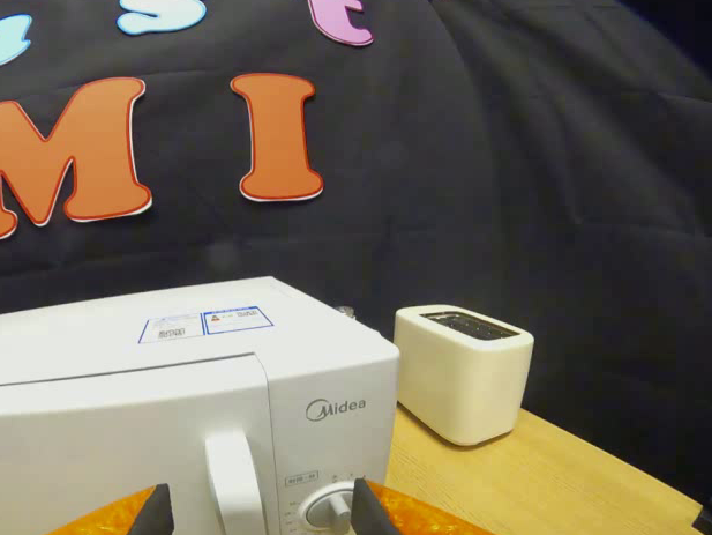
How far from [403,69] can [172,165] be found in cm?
55.0

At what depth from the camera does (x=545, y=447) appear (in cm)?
40.7

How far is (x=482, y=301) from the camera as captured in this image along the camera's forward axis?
828 millimetres

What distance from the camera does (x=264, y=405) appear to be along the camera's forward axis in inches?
5.91

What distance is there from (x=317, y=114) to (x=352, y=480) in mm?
669

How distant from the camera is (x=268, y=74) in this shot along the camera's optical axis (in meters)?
0.603

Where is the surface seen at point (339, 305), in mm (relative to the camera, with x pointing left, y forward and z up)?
(31, 725, -85)

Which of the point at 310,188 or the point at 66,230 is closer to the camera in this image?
the point at 66,230

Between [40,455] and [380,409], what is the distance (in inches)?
6.96

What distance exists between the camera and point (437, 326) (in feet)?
1.468

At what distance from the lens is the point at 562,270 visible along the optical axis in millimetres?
732

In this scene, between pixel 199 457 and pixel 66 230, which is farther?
pixel 66 230

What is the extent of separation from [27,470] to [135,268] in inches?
19.98

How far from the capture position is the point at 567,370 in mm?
739

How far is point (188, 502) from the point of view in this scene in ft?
0.456

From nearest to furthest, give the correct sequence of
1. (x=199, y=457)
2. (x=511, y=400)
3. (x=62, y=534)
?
(x=62, y=534)
(x=199, y=457)
(x=511, y=400)

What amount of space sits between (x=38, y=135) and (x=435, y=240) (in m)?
0.805

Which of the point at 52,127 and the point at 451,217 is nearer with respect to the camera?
the point at 52,127

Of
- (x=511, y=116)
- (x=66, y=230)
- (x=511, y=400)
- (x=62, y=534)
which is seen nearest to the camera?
(x=62, y=534)

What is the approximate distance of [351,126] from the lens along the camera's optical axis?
68.5cm

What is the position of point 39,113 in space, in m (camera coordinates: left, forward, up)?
(0.500, 0.416, 0.350)

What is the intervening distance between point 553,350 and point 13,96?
123.9 cm

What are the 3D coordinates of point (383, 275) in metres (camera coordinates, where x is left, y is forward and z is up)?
(-0.057, 0.757, -0.017)
